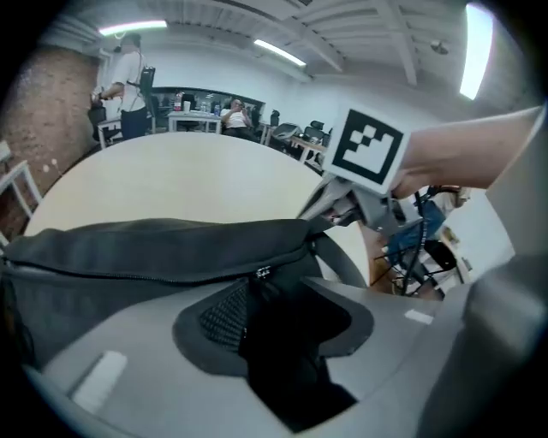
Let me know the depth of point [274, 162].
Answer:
51 cm
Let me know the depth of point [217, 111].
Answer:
155 cm
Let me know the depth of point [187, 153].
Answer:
37 cm
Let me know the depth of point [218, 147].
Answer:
48 cm
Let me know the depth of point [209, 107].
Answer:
152 cm
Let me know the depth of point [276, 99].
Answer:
326 cm
